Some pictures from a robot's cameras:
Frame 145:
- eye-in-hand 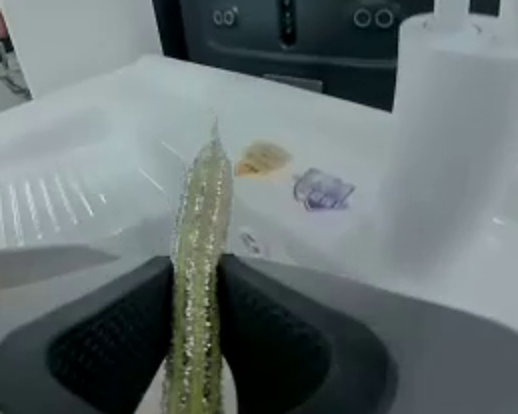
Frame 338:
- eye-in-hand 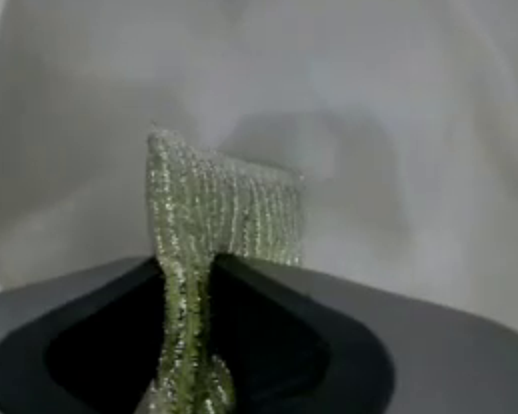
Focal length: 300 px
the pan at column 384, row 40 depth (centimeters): 14.3
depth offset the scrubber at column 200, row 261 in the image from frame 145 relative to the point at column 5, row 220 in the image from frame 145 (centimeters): -13.1
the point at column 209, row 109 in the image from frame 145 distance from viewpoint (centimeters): 29.0
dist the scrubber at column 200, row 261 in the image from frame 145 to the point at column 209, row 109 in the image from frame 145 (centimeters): 22.0
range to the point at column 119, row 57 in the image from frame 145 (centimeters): 41.0
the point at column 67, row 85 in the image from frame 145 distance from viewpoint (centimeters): 37.3
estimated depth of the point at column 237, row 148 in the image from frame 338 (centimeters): 15.3
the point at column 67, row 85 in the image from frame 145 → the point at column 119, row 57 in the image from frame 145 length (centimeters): 9.9
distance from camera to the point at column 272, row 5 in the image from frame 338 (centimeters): 13.3
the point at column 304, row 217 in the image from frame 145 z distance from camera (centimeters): 18.8
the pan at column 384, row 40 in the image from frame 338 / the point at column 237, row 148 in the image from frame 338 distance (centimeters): 9.8
